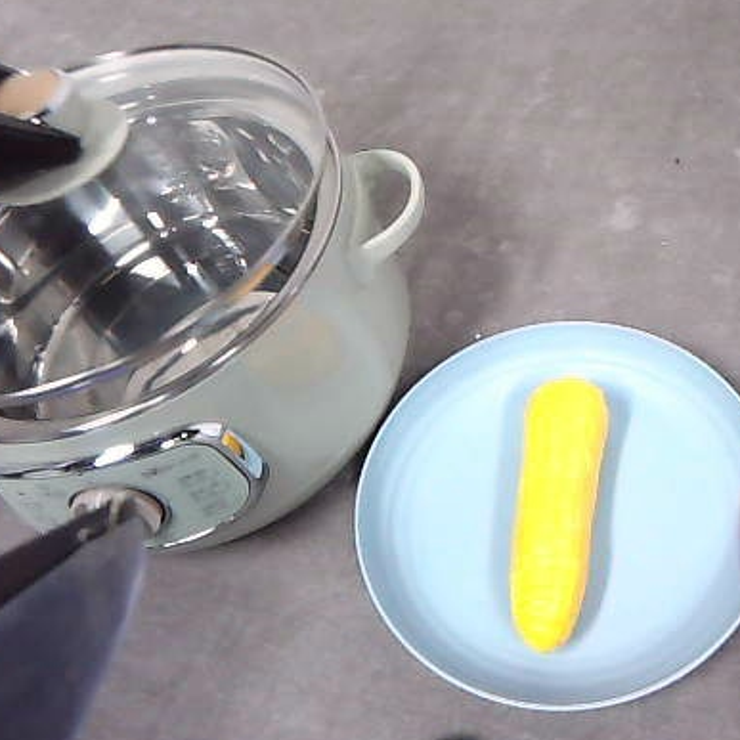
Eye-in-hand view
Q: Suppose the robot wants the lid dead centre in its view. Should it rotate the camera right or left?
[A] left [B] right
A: [A]
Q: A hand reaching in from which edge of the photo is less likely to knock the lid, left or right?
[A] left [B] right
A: [B]
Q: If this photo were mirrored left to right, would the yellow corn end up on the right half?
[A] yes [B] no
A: [B]
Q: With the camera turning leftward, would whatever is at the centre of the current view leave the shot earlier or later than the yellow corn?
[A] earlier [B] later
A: [B]
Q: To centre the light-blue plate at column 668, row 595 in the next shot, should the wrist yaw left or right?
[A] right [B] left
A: [A]
